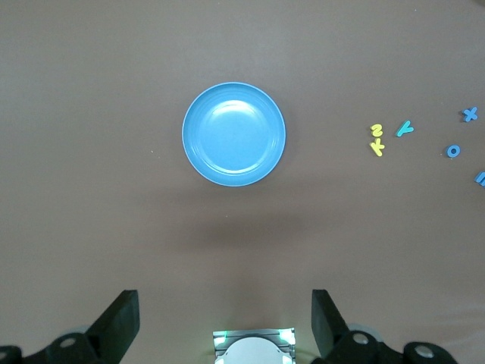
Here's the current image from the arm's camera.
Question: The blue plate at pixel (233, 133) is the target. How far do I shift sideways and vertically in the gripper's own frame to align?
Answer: left by 0.5 inches and up by 5.0 inches

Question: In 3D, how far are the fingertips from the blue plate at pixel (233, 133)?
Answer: approx. 17.5 inches

